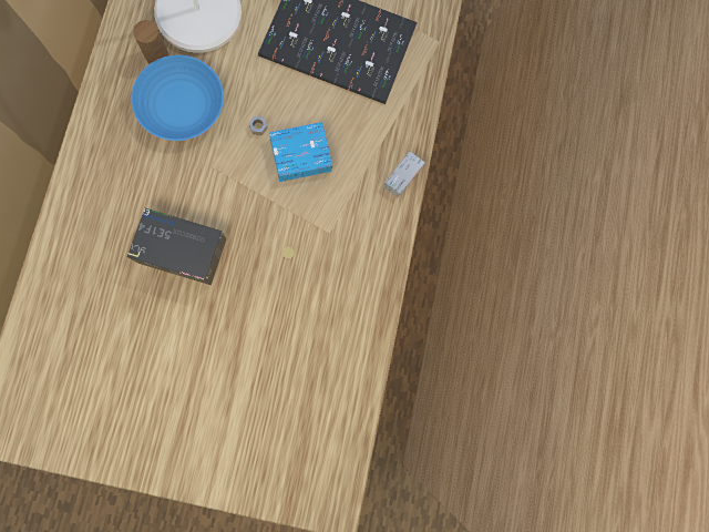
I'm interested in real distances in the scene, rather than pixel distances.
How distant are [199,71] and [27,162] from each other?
1.567ft

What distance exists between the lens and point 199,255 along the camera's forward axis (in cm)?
76.0

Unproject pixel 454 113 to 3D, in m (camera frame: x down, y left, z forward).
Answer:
(-0.520, -0.339, 1.859)

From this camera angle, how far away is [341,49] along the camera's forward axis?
889 millimetres

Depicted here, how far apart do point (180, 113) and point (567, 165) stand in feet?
2.221

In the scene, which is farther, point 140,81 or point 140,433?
point 140,81

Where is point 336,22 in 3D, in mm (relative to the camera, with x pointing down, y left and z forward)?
(-406, 32, 895)

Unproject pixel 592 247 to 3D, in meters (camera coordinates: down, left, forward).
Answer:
(-0.027, -0.355, 0.833)

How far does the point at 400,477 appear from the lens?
5.394 feet

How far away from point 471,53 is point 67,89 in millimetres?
1333

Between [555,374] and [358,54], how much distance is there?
600 mm

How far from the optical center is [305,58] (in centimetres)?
87.9

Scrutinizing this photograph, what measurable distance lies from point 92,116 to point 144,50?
13.6 centimetres

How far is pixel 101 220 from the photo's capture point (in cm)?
80.9

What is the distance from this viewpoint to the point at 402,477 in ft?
5.396

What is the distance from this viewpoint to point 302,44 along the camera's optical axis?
0.882 metres

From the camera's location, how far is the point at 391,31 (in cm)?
90.4

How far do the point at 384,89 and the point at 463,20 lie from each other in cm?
122.9

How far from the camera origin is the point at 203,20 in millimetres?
861
